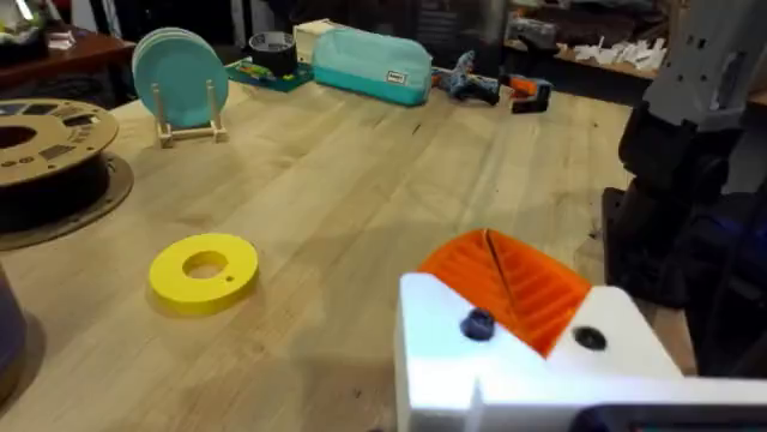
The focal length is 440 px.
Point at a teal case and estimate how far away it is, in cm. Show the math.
Position in the image: (373, 60)
Endpoints: (312, 51), (431, 78)
Size in the image = √((431 - 312)² + (78 - 51)²) = 122 px
True size ≈ 22.5 cm
Depth = focal length × true size / size in the image = 440 × 22.5 / 122 = 81.1 cm
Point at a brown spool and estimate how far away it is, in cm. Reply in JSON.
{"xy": [48, 157], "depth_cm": 40.5}
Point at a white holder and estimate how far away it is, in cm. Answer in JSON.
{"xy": [218, 131], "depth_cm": 59.6}
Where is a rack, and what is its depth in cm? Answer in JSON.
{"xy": [192, 136], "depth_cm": 59.9}
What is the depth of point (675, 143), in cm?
38.6
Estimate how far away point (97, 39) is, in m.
1.290
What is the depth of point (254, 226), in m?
0.456
